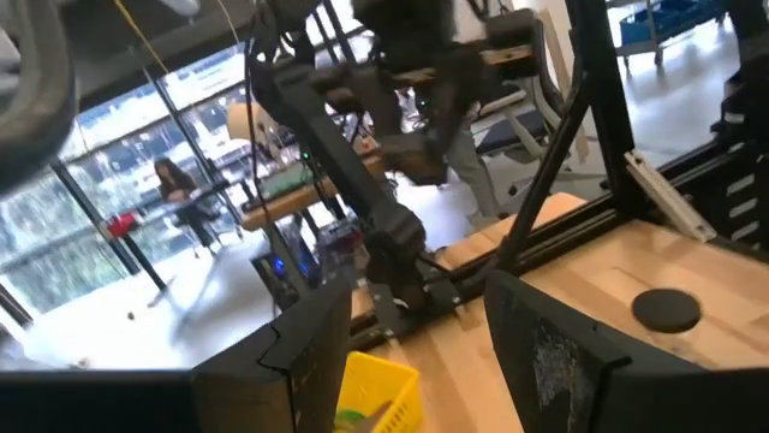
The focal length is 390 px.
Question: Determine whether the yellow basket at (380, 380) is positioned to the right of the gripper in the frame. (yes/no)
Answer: No

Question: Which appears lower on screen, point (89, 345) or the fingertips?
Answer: Point (89, 345).

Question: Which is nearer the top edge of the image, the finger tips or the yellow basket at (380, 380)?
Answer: The finger tips.

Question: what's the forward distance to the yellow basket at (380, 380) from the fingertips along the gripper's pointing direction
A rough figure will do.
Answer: Approximately 27 cm.

